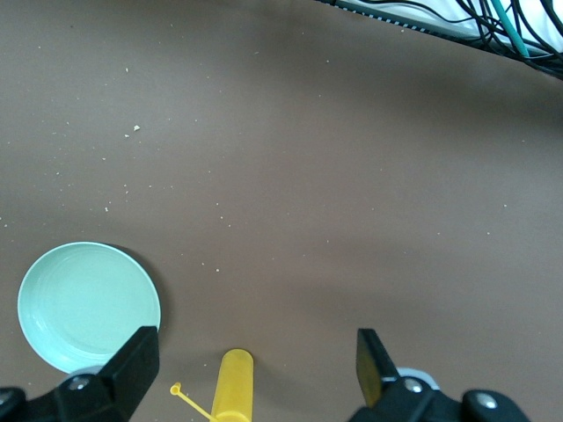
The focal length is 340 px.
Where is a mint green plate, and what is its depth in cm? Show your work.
Pixel: (86, 296)
Opposite edges: (28, 340), (138, 264)
Span in pixels = √((138 − 28)² + (340 − 264)²) = 134 px
Actual span ≈ 18.9 cm
Distance from the camera = focal length × actual span / span in pixels = 340 × 18.9 / 134 = 48.0 cm
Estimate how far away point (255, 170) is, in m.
0.48
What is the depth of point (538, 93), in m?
0.47
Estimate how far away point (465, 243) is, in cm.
49.3
